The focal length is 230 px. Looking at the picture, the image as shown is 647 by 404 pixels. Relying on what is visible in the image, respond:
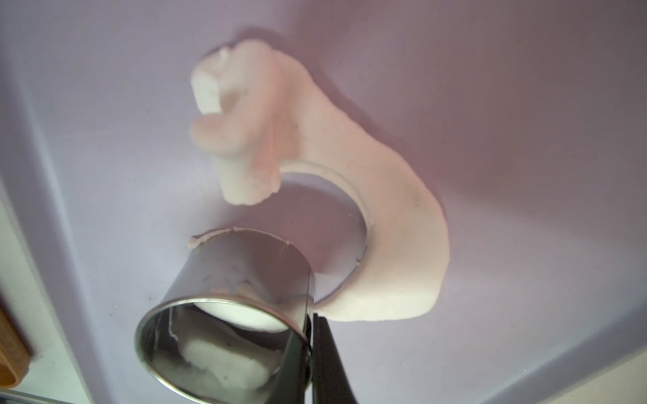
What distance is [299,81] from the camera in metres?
0.071

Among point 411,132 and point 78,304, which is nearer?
point 411,132

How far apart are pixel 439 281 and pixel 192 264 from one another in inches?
4.46

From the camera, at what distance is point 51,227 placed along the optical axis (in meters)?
0.113

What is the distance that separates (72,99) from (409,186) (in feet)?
0.419

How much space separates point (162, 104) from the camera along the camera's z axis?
79 millimetres

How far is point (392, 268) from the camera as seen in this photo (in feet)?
0.356

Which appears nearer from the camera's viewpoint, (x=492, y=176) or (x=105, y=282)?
(x=492, y=176)

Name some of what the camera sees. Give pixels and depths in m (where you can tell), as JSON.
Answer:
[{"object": "dough", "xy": [396, 245], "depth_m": 0.102}, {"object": "steel cup", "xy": [224, 304]}]

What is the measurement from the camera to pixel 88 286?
13.3 cm

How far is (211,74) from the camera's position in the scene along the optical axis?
0.072 meters

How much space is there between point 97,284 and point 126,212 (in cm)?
6.2

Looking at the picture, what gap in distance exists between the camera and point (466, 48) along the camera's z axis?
66 millimetres

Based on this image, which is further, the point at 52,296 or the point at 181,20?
the point at 52,296

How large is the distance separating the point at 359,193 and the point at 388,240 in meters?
0.027

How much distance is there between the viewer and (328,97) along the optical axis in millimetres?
74

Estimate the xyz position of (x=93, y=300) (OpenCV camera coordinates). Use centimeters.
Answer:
(-13.5, 5.7, 13.9)

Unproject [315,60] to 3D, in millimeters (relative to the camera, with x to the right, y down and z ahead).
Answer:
(1, -40, 69)
